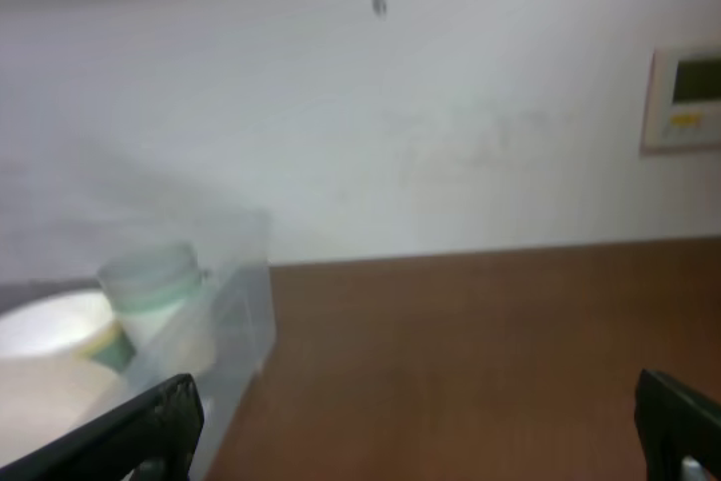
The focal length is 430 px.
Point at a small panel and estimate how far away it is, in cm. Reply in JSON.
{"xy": [702, 91], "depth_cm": 56.0}
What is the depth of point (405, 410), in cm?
35.3
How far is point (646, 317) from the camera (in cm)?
45.8
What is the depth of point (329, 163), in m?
0.59
